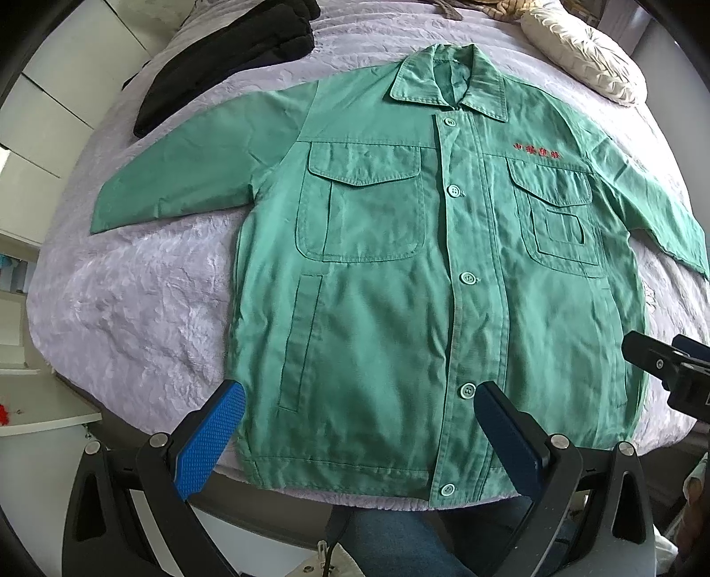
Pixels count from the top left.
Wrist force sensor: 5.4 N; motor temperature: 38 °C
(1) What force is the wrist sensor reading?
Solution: The wrist force sensor reads 5.4 N.
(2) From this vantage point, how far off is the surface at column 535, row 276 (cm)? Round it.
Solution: 22
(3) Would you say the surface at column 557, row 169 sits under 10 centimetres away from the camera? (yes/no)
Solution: No
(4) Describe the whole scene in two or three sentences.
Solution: A green button-up work jacket with chest pockets and small red lettering is spread out on a pale, lilac-grey bedspread. A folded black item lies at the upper left of the bed, and a round, cream-coloured pleated cushion sits at the upper right. Black gripper fingers with blue pads reach in from the bottom, and white cabinets stand along the left side.
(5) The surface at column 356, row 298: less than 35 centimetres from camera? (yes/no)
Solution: Yes
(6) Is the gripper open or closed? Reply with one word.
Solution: Open
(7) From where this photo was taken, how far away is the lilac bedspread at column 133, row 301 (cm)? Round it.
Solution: 28
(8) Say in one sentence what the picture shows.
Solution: The picture shows a green long-sleeved jacket laid flat on a pale bed, seen from above with a black gripper in the foreground.
